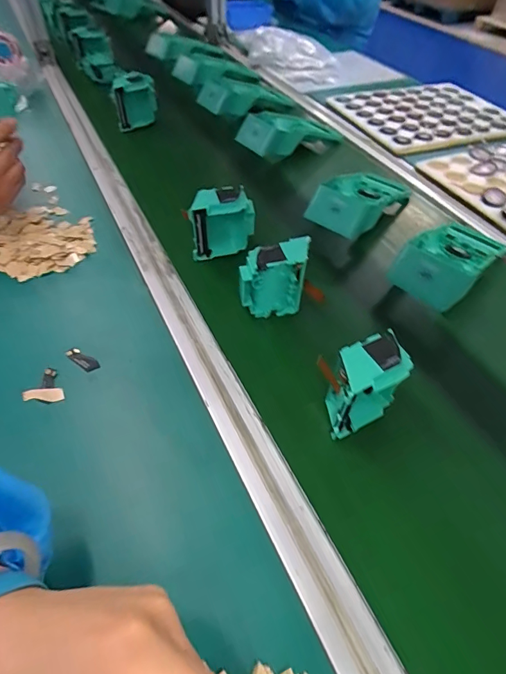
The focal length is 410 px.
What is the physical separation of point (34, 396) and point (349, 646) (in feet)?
1.059

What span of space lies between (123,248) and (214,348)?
195 mm

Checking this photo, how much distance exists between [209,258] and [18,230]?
0.824 ft

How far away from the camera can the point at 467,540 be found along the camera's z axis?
1.313 feet

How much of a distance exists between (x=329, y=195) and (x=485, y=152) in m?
0.358

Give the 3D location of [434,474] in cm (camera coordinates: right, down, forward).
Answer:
(18.4, 14.0, 41.3)

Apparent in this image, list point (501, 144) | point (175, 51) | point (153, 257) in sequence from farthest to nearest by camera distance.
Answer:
point (175, 51), point (501, 144), point (153, 257)

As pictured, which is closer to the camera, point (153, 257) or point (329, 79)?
point (153, 257)

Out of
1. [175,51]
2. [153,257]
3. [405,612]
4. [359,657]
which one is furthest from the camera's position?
[175,51]

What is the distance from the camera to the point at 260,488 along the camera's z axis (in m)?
0.325

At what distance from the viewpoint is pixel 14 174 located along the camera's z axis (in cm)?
49.3

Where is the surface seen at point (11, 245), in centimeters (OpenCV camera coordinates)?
(-30.2, -11.5, 51.0)

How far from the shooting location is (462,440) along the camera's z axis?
1.326ft

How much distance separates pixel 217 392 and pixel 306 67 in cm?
89.9

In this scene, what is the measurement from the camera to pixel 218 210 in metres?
0.467

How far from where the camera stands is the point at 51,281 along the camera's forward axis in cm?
48.1

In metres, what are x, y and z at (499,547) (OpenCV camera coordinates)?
(0.236, 0.202, 0.390)

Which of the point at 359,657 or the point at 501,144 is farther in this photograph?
the point at 501,144

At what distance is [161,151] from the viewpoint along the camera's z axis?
83.9cm

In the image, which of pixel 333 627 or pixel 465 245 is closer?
pixel 333 627

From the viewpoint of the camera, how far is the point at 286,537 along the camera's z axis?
0.302 metres

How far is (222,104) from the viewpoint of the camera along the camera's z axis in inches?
30.74

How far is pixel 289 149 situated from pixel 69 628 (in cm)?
68.4
